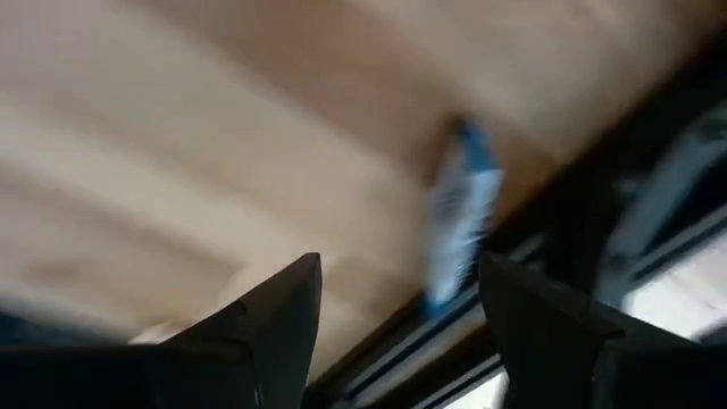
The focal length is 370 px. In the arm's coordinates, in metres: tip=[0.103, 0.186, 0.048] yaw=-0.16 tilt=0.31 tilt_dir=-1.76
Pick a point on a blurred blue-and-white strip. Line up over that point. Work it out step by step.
Blurred blue-and-white strip: at (461, 216)
Spot straight below the gripper: (397, 164)
Error right in the picture ~ 0.024 m
Error up in the picture ~ -0.009 m
Picture right, in the arm's axes = (cos(yaw), sin(yaw)) = (cos(-0.16), sin(-0.16)) = (0.987, -0.159)
Picture up, in the arm's axes = (-sin(yaw), cos(yaw)) = (0.159, 0.987)
Move = error right * picture right + error up * picture up = 0.024 * (0.987, -0.159) + (-0.009) * (0.159, 0.987) = (0.022, -0.013) m
Goal = tip + move = (0.103, 0.186) + (0.022, -0.013) = (0.125, 0.173) m
Distance to move = sqrt(0.022**2 + (-0.013)**2) = 0.026 m
Lined up to begin with (within 0.02 m)? 0.026 >= 0.02, so no
